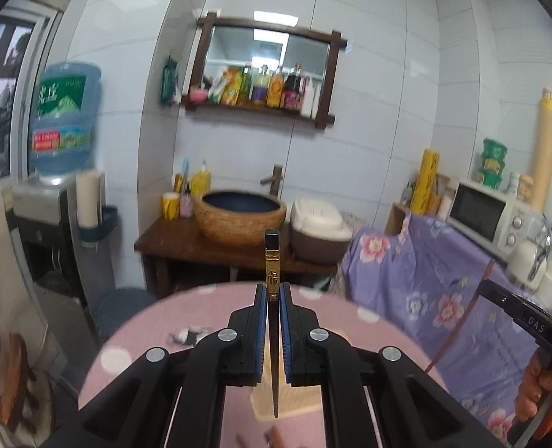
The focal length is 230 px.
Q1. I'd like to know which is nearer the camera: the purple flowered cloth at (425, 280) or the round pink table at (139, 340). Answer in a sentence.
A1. The round pink table sits closer.

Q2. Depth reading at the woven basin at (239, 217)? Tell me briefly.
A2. Around 0.801 m.

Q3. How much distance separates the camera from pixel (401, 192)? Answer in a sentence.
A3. That's 1.290 m.

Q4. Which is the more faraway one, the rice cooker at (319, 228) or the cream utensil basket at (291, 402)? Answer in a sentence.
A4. I'd go with the rice cooker.

